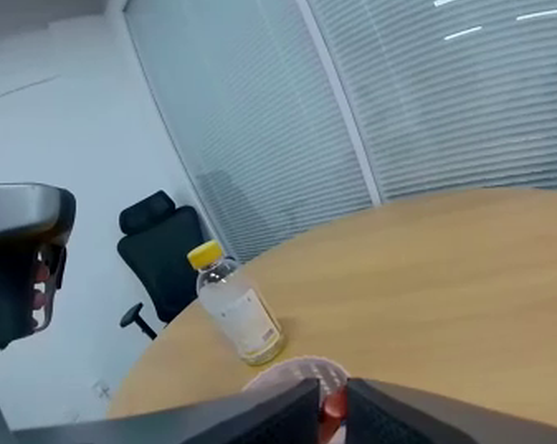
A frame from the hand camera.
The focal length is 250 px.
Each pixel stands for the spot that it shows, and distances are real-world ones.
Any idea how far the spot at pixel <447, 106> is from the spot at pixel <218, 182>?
About 115 cm
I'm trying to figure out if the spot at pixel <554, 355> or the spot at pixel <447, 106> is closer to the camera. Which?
The spot at pixel <554, 355>
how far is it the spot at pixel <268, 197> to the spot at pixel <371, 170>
About 54 cm
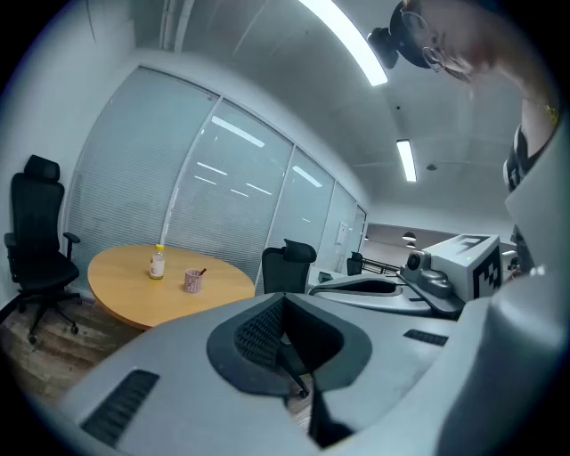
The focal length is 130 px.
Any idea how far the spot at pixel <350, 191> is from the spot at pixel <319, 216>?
About 117 cm
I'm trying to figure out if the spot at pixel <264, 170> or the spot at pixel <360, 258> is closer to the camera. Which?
The spot at pixel <264, 170>
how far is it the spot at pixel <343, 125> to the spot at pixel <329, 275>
About 284 cm
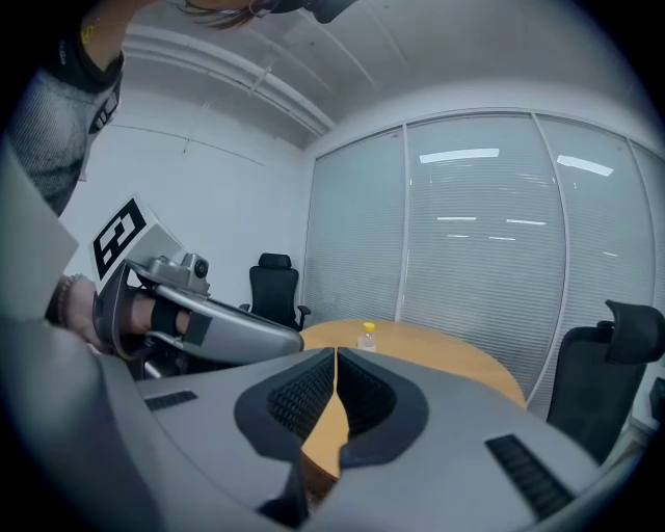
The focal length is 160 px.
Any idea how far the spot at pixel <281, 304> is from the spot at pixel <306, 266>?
About 52 cm
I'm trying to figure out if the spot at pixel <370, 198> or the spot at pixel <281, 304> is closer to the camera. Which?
The spot at pixel <370, 198>
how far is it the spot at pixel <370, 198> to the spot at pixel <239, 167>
About 143 cm
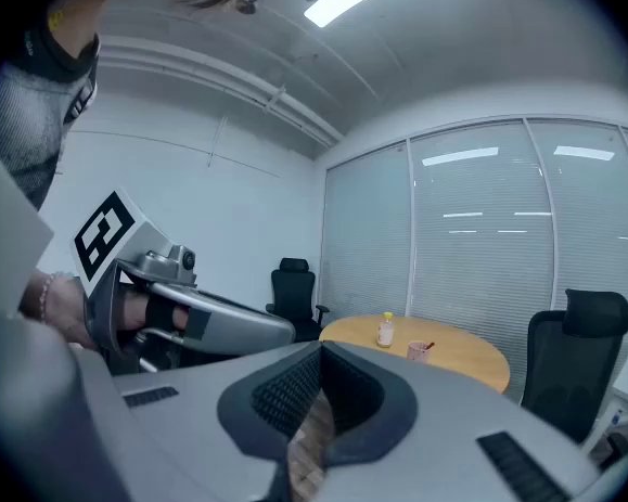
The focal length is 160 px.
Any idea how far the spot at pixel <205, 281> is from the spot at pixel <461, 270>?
About 228 cm
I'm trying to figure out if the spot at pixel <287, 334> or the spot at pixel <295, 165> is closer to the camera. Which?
The spot at pixel <287, 334>
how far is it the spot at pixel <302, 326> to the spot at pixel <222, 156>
About 211 cm
